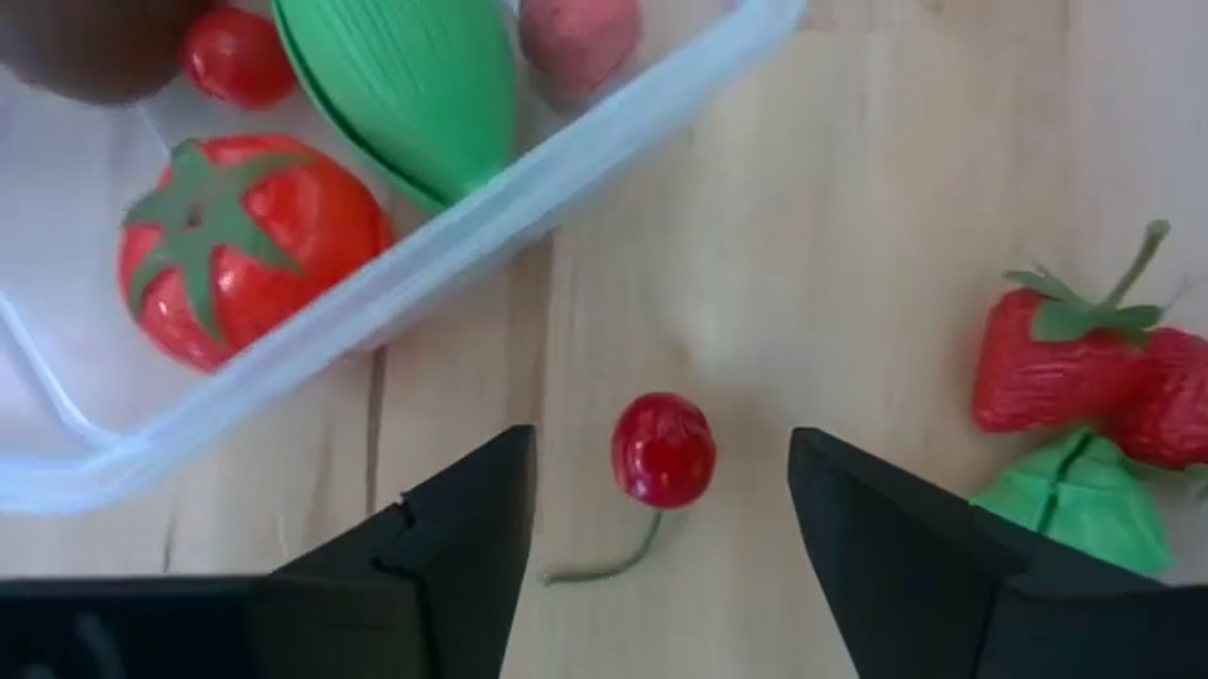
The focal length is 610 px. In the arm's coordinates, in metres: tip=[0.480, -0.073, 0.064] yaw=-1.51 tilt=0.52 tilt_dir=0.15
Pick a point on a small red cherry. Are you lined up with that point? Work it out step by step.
Small red cherry: at (663, 453)
Spot straight below the gripper: (661, 455)
Gap right in the image ≈ 0.000 m
Gap up in the image ≈ 0.000 m
Image right, in the arm's axes = (cos(yaw), sin(yaw)) = (cos(-1.51), sin(-1.51)) = (0.061, -0.998)
Image up, in the arm's axes = (-sin(yaw), cos(yaw)) = (0.998, 0.061)
Move = gap right × image right + gap up × image up = 0.000 × (0.061, -0.998) + 0.000 × (0.998, 0.061) = (0.000, 0.000) m
Target = tip + move = (0.480, -0.073) + (0.000, 0.000) = (0.480, -0.073) m
Length of the move = √(0.000² + 0.000²) = 0.000 m
Lined up (within 0.02 m)? 0.000 < 0.02, so yes
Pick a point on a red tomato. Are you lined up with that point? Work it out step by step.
Red tomato: at (238, 238)
Spot straight below the gripper: (661, 455)
Gap right in the image ≈ -0.079 m
Gap up in the image ≈ 0.039 m
Image right, in the arm's axes = (cos(yaw), sin(yaw)) = (cos(-1.51), sin(-1.51)) = (0.061, -0.998)
Image up, in the arm's axes = (-sin(yaw), cos(yaw)) = (0.998, 0.061)
Move = gap right × image right + gap up × image up = -0.079 × (0.061, -0.998) + 0.039 × (0.998, 0.061) = (0.034, 0.081) m
Target = tip + move = (0.480, -0.073) + (0.034, 0.081) = (0.514, 0.008) m
Length of the move = √(0.034² + 0.081²) = 0.088 m
Lined up (within 0.02 m)? 0.088 ≥ 0.02, so no
